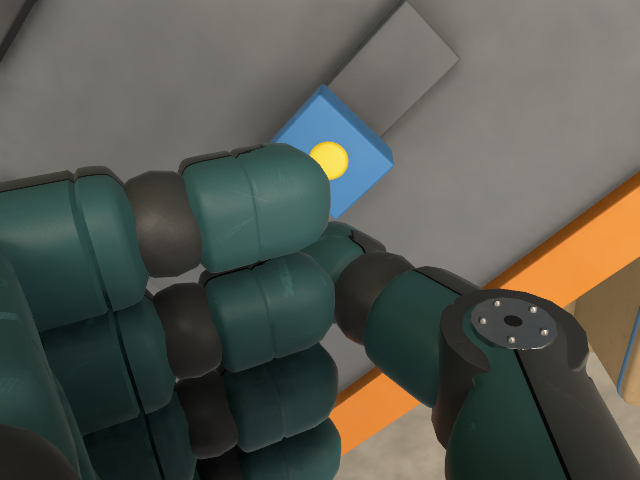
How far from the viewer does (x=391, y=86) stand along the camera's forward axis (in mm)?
330

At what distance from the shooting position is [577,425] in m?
0.090

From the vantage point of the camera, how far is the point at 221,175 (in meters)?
0.102

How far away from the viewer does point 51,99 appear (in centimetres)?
37.5

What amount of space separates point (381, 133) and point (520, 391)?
0.872 ft

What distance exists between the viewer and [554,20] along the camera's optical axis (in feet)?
1.076

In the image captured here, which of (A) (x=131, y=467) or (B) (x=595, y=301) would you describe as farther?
(B) (x=595, y=301)

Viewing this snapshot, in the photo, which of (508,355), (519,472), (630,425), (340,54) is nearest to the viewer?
(519,472)

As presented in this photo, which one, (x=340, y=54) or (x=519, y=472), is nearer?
(x=519, y=472)

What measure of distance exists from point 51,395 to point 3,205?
0.146ft

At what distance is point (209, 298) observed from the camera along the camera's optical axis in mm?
118

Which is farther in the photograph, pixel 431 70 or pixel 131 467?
pixel 431 70

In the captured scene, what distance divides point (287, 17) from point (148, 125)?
12.8 centimetres

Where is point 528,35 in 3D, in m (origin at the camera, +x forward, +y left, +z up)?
(0.333, -0.134, 0.132)

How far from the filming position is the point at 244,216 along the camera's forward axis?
0.340ft

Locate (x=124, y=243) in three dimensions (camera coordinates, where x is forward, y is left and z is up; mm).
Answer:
(95, 36, -1)

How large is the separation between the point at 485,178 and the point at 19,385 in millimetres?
364

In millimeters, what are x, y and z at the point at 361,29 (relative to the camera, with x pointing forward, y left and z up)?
(338, -27, 138)

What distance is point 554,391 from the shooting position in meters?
0.097

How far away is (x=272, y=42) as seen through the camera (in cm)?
34.6

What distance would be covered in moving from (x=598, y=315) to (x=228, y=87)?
3.349ft

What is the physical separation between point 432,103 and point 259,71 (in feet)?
0.397

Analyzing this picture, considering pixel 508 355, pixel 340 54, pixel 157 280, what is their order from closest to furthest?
pixel 508 355 → pixel 340 54 → pixel 157 280
